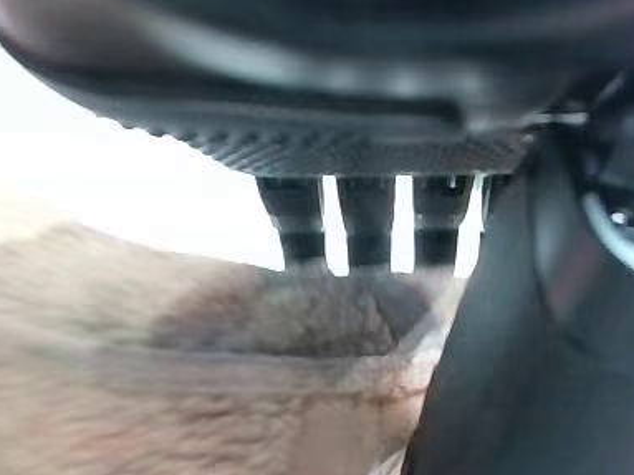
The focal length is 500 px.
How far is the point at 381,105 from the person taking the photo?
6.0cm

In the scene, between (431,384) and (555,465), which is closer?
(555,465)

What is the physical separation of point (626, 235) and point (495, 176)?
0.04 meters

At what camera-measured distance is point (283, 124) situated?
0.07 metres

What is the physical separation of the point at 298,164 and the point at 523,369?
0.05 m

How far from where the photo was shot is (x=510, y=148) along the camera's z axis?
6.9cm

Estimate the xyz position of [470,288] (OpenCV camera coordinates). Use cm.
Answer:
(2.1, 0.7, 6.7)

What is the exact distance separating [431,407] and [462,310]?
0.057ft

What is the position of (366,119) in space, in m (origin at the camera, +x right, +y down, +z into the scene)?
(0.006, -0.014, 0.063)

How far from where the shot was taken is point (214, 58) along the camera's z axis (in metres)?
0.06

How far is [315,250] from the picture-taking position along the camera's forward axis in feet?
0.44

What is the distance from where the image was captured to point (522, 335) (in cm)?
5.4

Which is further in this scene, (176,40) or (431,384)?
(431,384)

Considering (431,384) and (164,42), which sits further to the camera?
(431,384)

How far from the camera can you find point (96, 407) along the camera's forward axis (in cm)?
10.2

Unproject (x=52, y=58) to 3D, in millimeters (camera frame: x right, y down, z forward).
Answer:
(-26, -18, 59)

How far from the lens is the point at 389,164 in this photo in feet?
0.27

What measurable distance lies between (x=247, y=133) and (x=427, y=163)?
0.03m

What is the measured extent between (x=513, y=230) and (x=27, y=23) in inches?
2.14

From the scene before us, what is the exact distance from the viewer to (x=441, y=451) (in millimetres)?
69

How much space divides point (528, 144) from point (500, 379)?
0.03m
